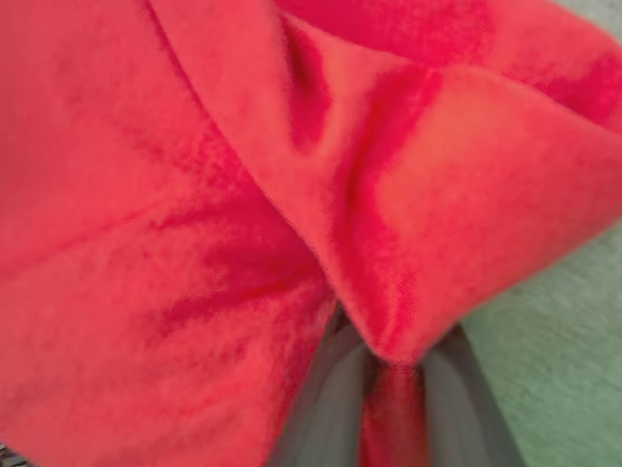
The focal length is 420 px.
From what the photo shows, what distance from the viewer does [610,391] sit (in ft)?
0.249

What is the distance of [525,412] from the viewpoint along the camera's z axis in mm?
82

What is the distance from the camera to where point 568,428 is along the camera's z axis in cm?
7.9

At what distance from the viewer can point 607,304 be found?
77 mm

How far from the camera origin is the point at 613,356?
7.6cm

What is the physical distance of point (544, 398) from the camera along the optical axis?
3.20 inches

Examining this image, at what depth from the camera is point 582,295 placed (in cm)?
7.8
